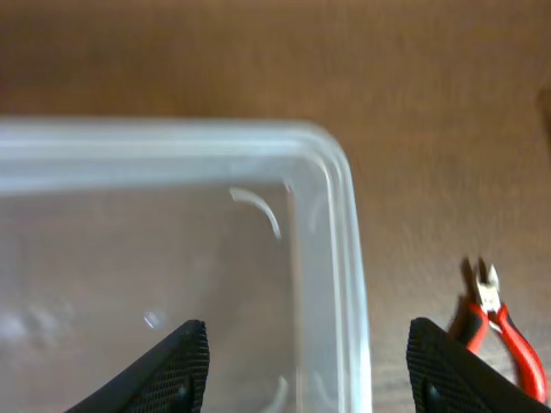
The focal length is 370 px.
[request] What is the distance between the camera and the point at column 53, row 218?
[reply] 23.2 centimetres
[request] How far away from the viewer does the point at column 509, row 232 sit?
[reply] 24.5 centimetres
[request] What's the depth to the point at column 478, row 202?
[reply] 24.4 centimetres
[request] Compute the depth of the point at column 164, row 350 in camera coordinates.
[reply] 7.7 centimetres
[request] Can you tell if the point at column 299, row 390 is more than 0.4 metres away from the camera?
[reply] No
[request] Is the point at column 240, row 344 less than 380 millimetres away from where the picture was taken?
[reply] Yes
